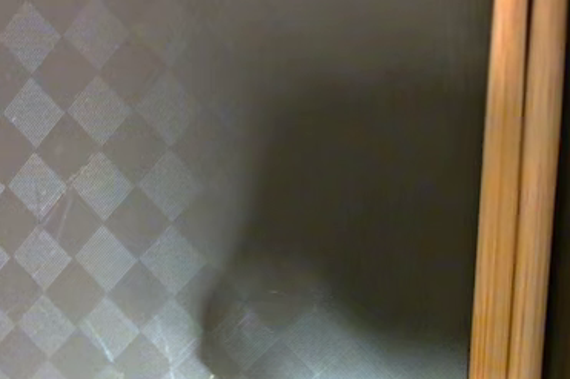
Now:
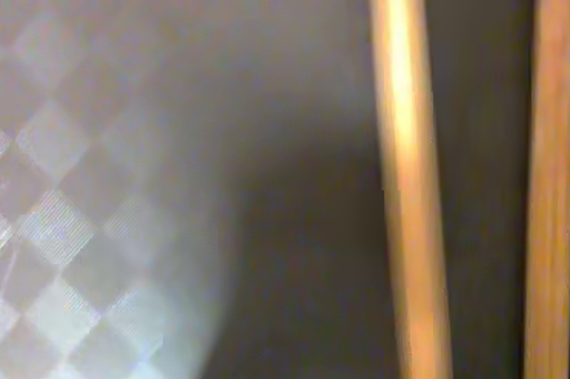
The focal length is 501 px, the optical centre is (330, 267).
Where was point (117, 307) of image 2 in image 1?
[149, 252]
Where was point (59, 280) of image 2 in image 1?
[102, 228]
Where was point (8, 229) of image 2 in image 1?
[62, 185]
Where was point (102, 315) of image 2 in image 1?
[137, 259]
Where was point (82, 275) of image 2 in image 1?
[121, 224]
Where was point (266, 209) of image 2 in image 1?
[275, 168]
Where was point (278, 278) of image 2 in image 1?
[285, 228]
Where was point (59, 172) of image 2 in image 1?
[103, 137]
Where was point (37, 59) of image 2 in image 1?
[86, 40]
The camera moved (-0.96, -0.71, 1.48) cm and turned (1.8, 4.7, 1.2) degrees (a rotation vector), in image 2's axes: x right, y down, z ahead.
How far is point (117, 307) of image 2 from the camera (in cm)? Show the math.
Match in image 1: (149, 252)
Lens distortion: small
Corrected for the turn = (149, 252) rotated by (-1.8, -4.7, -1.2) degrees = (101, 272)
Parallax in y = 272 - 307 = -35 px
Pixels from centre = 272 - 267 = 5 px
Depth = (focal length * move down - pixels from centre * move ahead) / parallax = (501 * (-0.71) - 5 * 1.48) / (-35) = (-355.71 - 7.4) / (-35) = -363.11 / (-35) = 10.4 cm
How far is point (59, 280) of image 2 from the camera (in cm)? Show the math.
Match in image 1: (102, 228)
Lens distortion: small
Corrected for the turn = (102, 228) rotated by (-1.8, -4.7, -1.2) degrees = (50, 248)
Parallax in y = 248 - 280 = -32 px
Pixels from centre = 248 - 267 = -19 px
Depth = (focal length * move down - pixels from centre * move ahead) / parallax = (501 * (-0.71) - (-19) * 1.48) / (-32) = (-355.71 - (-28.12)) / (-32) = -327.59 / (-32) = 10.2 cm
